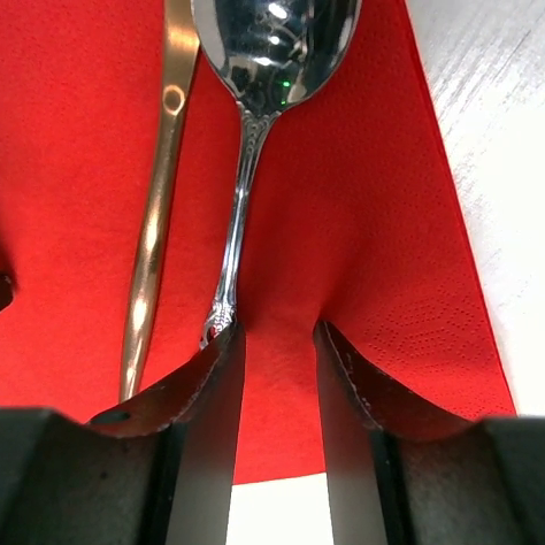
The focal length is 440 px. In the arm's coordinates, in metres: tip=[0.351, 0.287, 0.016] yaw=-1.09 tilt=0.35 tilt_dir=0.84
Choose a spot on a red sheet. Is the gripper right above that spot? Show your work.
Red sheet: at (37, 92)
Spot straight below the gripper: (280, 325)
Gap right in the picture ≈ -0.071 m
Gap up in the picture ≈ 0.074 m
Picture right, in the arm's axes = (cos(yaw), sin(yaw)) = (cos(-1.09), sin(-1.09)) = (0.462, -0.887)
Picture up, in the arm's axes = (-sin(yaw), cos(yaw)) = (0.887, 0.462)
Move = gap right × picture right + gap up × picture up = -0.071 × (0.462, -0.887) + 0.074 × (0.887, 0.462) = (0.033, 0.097) m
Target = tip + move = (0.351, 0.287) + (0.033, 0.097) = (0.384, 0.384) m
Length of the move = √(0.033² + 0.097²) = 0.102 m
Lined up (within 0.02 m)? 0.102 ≥ 0.02, so no
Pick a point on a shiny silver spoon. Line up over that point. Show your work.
Shiny silver spoon: at (275, 51)
Spot straight below the gripper: (280, 325)
Gap right in the picture ≈ 0.001 m
Gap up in the picture ≈ 0.085 m
Picture right, in the arm's axes = (cos(yaw), sin(yaw)) = (cos(-1.09), sin(-1.09)) = (0.462, -0.887)
Picture up, in the arm's axes = (-sin(yaw), cos(yaw)) = (0.887, 0.462)
Move = gap right × picture right + gap up × picture up = 0.001 × (0.462, -0.887) + 0.085 × (0.887, 0.462) = (0.076, 0.038) m
Target = tip + move = (0.351, 0.287) + (0.076, 0.038) = (0.427, 0.325) m
Length of the move = √(0.076² + 0.038²) = 0.085 m
Lined up already (within 0.02 m)? 0.085 ≥ 0.02, so no
